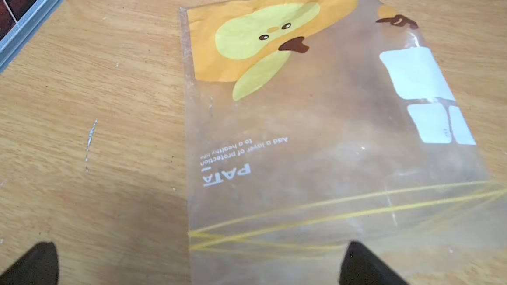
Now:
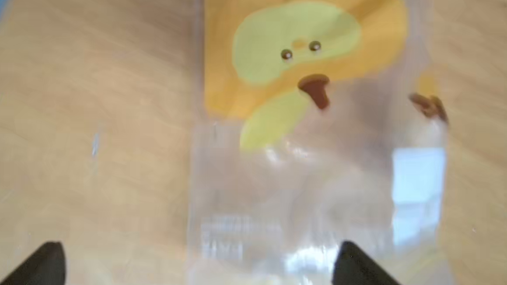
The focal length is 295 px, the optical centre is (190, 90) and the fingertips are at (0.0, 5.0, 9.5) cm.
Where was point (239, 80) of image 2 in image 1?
[226, 58]
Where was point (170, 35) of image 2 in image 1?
[162, 48]
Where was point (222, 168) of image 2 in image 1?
[218, 119]
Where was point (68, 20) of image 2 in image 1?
[73, 49]
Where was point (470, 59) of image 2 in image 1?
[434, 32]
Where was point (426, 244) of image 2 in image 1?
[477, 176]
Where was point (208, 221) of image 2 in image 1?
[208, 157]
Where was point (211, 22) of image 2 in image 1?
[195, 30]
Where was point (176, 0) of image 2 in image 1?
[166, 27]
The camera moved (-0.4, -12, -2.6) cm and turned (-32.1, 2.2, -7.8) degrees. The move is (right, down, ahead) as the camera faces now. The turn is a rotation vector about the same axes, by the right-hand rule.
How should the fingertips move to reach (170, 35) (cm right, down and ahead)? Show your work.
In image 1: (162, 48)
Lens distortion: small
Corrected for the turn = (162, 48) rotated by (32.1, -2.2, 7.8) degrees = (162, -166)
Disparity in y = -166 − 35 = -201 px
Pixels from centre = -166 − 90 = -256 px
Depth = (focal length × move down − pixels from centre × move ahead) ÷ disparity = (295 × (-12) − (-256) × (-2.6)) ÷ (-201) = (-3540 − 665.6) ÷ (-201) = -4205.6 ÷ (-201) = 20.9 cm
Right of the camera ≈ -1.4 cm
Down from the camera ≈ -3.7 cm
Offset = (right, down, depth) − fingertips = (-1.4, -3.7, 20.9) − (0.0, 5.0, 9.5) = (-1.4, -8.7, 11.4) cm
Between the fingers? no
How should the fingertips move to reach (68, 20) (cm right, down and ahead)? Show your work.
In image 1: (73, 49)
Lens distortion: small
Corrected for the turn = (73, 49) rotated by (32.1, -2.2, 7.8) degrees = (42, -186)
Disparity in y = -186 − 20 = -206 px
Pixels from centre = -186 − 90 = -276 px
Depth = (focal length × move down − pixels from centre × move ahead) ÷ disparity = (295 × (-12) − (-276) × (-2.6)) ÷ (-206) = (-3540 − 717.6) ÷ (-206) = -4257.6 ÷ (-206) = 20.7 cm
Right of the camera ≈ -8.6 cm
Down from the camera ≈ -4.6 cm
Offset = (right, down, depth) − fingertips = (-8.6, -4.6, 20.7) − (0.0, 5.0, 9.5) = (-8.6, -9.6, 11.2) cm
Between the fingers? no
